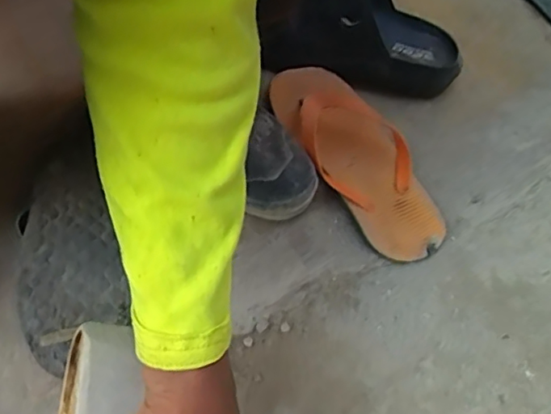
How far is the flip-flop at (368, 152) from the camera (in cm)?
53.3
